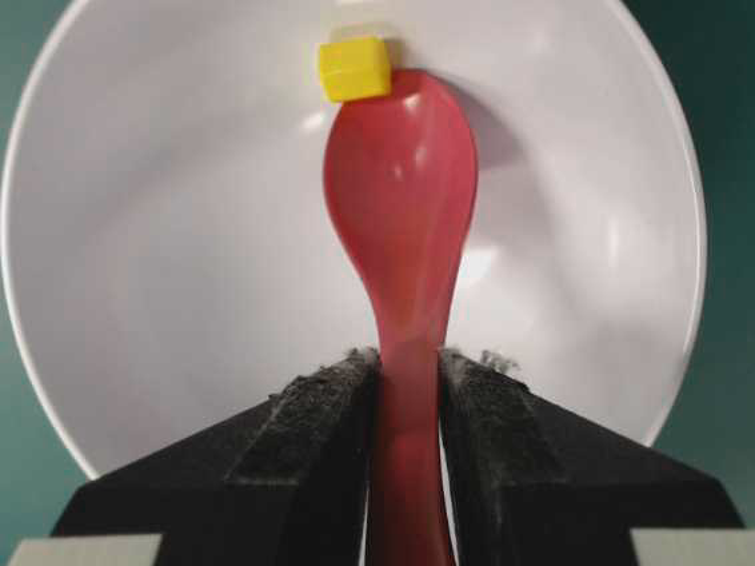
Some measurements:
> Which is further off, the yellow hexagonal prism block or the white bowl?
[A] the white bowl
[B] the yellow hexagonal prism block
A
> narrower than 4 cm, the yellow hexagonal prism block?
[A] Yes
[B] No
A
